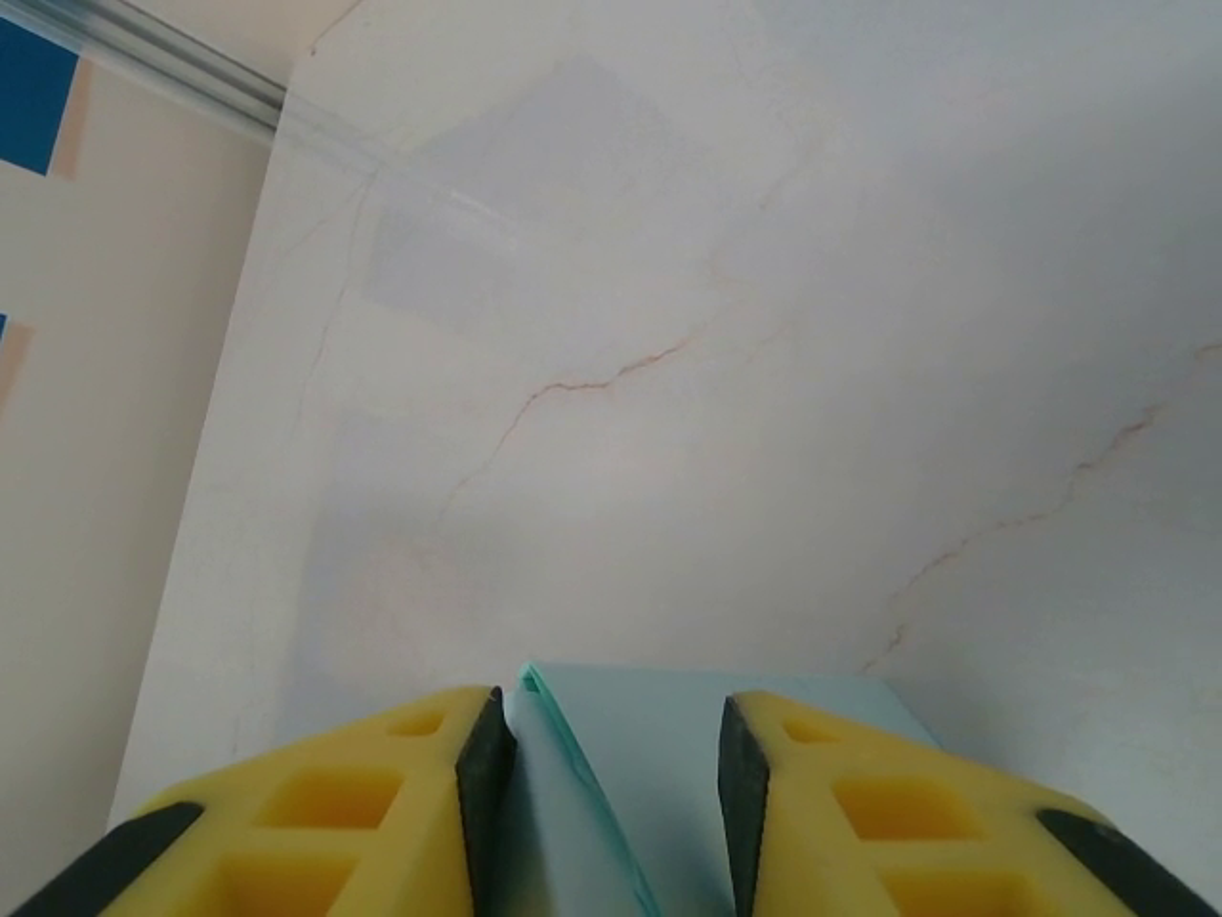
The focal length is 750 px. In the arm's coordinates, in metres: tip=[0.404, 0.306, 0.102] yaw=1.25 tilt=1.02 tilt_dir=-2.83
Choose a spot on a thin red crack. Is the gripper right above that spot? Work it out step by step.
Thin red crack: pixel (1127, 434)
Spot straight below the gripper: (921, 711)
Gap right in the image ≈ 0.046 m
Gap up in the image ≈ 0.052 m
Image right, in the arm's axes = (cos(yaw), sin(yaw)) = (cos(1.25), sin(1.25)) = (0.315, 0.949)
Image up, in the arm's axes = (-sin(yaw), cos(yaw)) = (-0.949, 0.315)
Move = gap right × image right + gap up × image up = 0.046 × (0.315, 0.949) + 0.052 × (-0.949, 0.315) = (-0.035, 0.060) m
Goal = tip + move = (0.404, 0.306) + (-0.035, 0.060) = (0.369, 0.366) m
Distance to move = √((-0.035)² + 0.060²) = 0.069 m
Lined up (within 0.02 m)? 0.069 ≥ 0.02, so no
